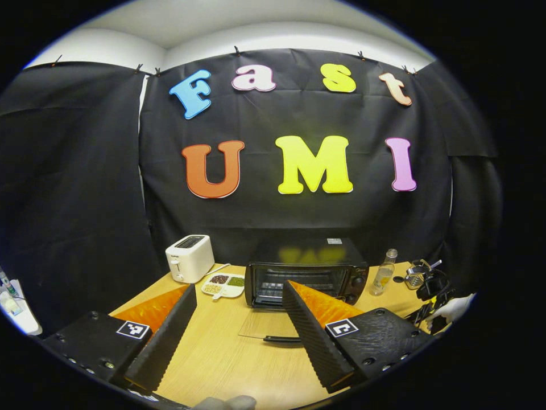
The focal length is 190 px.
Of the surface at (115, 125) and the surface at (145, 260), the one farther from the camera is the surface at (145, 260).
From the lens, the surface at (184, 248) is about 525 millimeters away.
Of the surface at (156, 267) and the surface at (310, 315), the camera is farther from the surface at (156, 267).
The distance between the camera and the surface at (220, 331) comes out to 340 millimeters.
